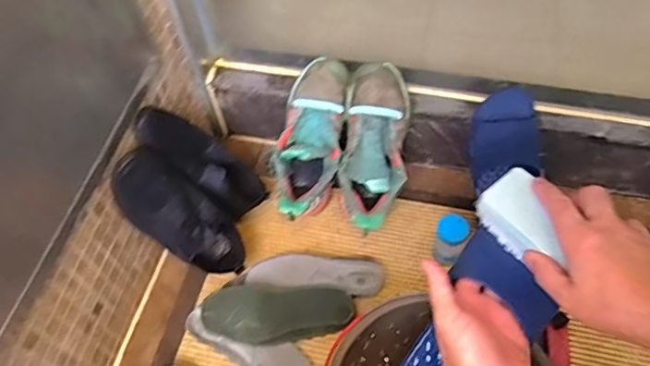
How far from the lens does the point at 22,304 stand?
624mm

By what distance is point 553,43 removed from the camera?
1.254 m

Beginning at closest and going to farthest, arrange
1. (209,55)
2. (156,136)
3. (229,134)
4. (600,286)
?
(600,286), (156,136), (209,55), (229,134)

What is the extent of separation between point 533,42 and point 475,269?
2.835 feet

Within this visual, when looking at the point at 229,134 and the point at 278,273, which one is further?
the point at 229,134

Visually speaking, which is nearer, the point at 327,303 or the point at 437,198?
the point at 327,303

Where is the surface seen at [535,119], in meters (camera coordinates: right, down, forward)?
(0.356, -0.107, 0.890)

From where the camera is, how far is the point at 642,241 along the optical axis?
44.5 centimetres

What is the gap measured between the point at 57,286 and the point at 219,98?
1.537ft

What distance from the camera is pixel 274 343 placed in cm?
83.5

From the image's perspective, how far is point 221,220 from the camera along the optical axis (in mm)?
841

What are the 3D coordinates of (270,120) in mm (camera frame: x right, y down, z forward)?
(-103, -118, 998)

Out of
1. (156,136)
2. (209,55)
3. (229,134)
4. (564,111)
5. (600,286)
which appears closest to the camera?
(600,286)

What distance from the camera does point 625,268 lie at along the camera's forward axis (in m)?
0.421

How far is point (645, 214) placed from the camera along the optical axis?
0.957 m

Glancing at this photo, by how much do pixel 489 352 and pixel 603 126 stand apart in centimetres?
59.9

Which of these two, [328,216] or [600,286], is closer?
[600,286]

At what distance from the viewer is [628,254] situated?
430 mm

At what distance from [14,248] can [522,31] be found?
115.3 centimetres

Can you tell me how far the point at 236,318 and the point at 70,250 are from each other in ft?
0.886

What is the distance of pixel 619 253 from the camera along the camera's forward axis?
431 millimetres

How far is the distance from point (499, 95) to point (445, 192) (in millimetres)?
216

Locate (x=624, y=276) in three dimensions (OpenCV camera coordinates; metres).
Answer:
(0.237, 0.074, 0.415)
